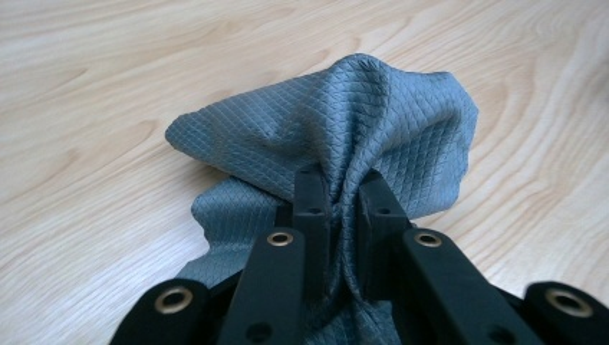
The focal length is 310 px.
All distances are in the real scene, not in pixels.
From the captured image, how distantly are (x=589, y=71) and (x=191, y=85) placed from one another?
325 millimetres

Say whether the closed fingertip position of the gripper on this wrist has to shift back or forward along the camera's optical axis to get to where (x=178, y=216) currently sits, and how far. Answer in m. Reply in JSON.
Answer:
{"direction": "forward", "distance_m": 0.040}

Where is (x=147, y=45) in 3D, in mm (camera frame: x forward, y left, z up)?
(217, 110, 90)

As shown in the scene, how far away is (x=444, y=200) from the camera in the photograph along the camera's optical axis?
0.121 meters

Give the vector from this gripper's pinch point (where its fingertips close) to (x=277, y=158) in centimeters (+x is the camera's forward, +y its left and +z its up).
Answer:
(0.6, 2.0, 1.3)

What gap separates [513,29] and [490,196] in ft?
0.659

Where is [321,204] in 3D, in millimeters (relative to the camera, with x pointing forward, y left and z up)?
(81, -4, -8)

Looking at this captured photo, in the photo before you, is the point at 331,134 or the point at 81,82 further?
the point at 81,82

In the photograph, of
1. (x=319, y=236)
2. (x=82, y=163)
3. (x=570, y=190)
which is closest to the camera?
(x=319, y=236)

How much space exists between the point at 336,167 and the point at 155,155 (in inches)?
4.65

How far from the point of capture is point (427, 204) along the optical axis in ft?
0.377

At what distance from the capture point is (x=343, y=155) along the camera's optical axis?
0.317ft

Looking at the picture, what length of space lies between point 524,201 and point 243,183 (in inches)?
6.45

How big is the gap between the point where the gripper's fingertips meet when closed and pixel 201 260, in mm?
60

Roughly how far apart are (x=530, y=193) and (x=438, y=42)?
0.146 meters

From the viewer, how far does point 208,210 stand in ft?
0.448

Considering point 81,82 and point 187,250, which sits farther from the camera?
point 81,82

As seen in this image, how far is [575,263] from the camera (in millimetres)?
165

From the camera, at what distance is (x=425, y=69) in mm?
240

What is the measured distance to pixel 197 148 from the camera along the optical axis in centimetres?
14.5

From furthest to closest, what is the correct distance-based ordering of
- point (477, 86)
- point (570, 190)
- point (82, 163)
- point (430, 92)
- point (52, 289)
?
point (477, 86) > point (570, 190) > point (82, 163) > point (52, 289) > point (430, 92)

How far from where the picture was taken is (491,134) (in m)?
0.210

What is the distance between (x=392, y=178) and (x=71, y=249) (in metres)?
0.143

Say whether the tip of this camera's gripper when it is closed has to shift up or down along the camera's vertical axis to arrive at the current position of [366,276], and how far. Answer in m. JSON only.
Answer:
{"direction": "down", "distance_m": 0.019}

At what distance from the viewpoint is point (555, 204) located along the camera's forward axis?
18.5 centimetres

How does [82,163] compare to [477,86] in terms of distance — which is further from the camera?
[477,86]

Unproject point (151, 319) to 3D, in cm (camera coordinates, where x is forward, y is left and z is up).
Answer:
(5.4, 2.7, -2.5)
